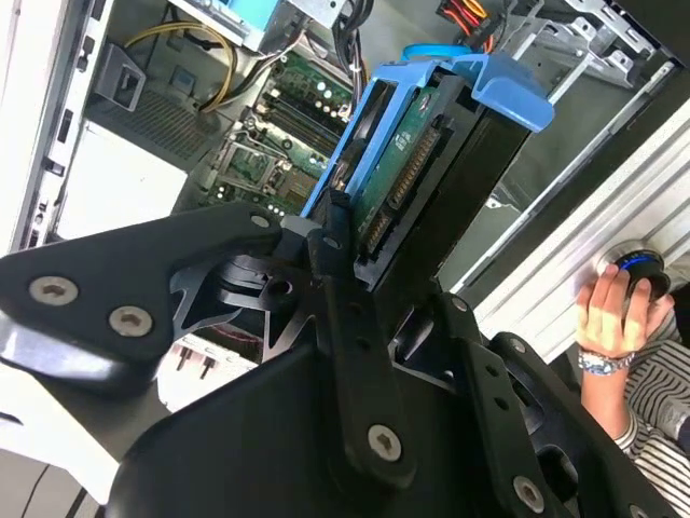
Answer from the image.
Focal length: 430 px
Please tell me the depth of the spot at pixel 576,232 as seen from the camera. Give it in m. -> ~0.523 meters.
camera to the spot at pixel 18,42 distance pls
Give it in m. -> ~0.265 meters.
How far into the scene is the spot at pixel 423,151, counting from the camera? Give it in m. -> ~0.114 meters.
Guess how far the spot at pixel 601,489 is from the lens. Give it in m. -> ~0.081 meters.
Which of the two, the spot at pixel 120,449 or the spot at pixel 152,158, is further from the camera? -> The spot at pixel 152,158.
